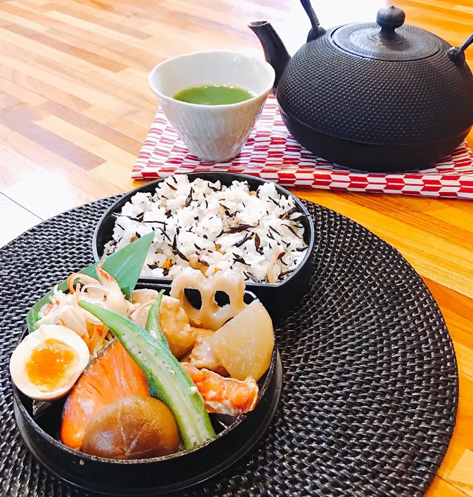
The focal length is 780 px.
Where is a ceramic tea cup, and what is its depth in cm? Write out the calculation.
Location: (213, 120)
Opposite edges: (158, 65), (252, 126)
Apparent size = √((252 - 158)² + (126 - 65)²) = 112 px
Physical size ≈ 9.0 cm
Distance from the camera = focal length · physical size / apparent size = 780 · 9.0 / 112 = 62.7 cm
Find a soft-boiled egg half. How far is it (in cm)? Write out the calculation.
Location: (49, 362)
Opposite edges: (17, 387), (79, 336)
Apparent size = √((79 - 17)² + (387 - 336)²) = 80 px
Physical size ≈ 4.1 cm
Distance from the camera = focal length · physical size / apparent size = 780 · 4.1 / 80 = 40.0 cm
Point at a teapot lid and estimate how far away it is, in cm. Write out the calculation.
Location: (387, 38)
Opposite edges: (331, 35), (439, 42)
Apparent size = √((439 - 331)² + (42 - 35)²) = 108 px
Physical size ≈ 8.2 cm
Distance from the camera = focal length · physical size / apparent size = 780 · 8.2 / 108 = 59.2 cm
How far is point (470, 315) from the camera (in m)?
0.479
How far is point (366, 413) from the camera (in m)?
0.413
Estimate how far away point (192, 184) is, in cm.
54.6
